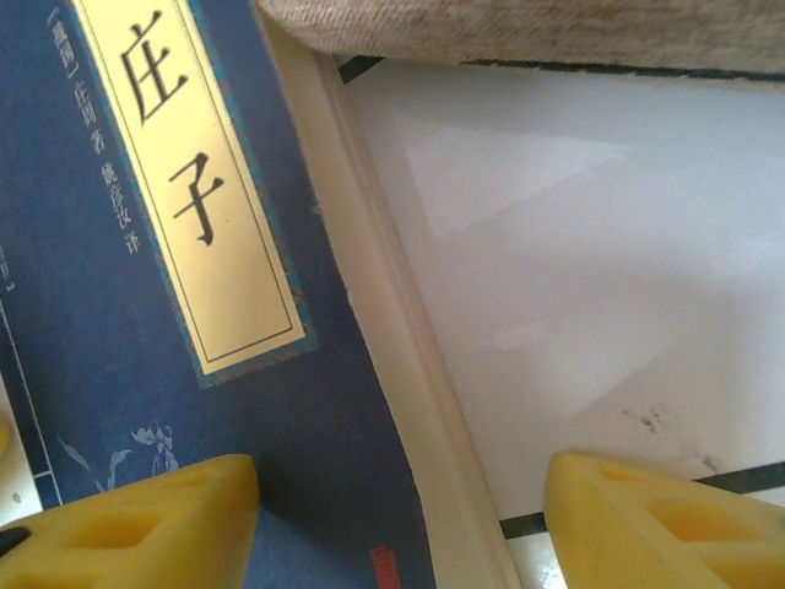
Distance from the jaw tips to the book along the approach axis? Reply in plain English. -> To be level with the book, the gripper must still advance 0.020 m.
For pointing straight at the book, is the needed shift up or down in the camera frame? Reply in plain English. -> Aiming the end effector at the book requires, in the camera image, a move up.
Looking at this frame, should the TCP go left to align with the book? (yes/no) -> yes
